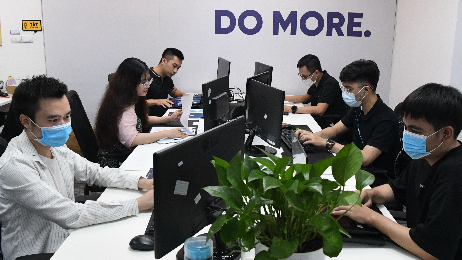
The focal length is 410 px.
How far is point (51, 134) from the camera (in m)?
1.43
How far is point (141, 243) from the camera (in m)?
1.40
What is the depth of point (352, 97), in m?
2.17
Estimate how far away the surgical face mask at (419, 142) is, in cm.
137.0
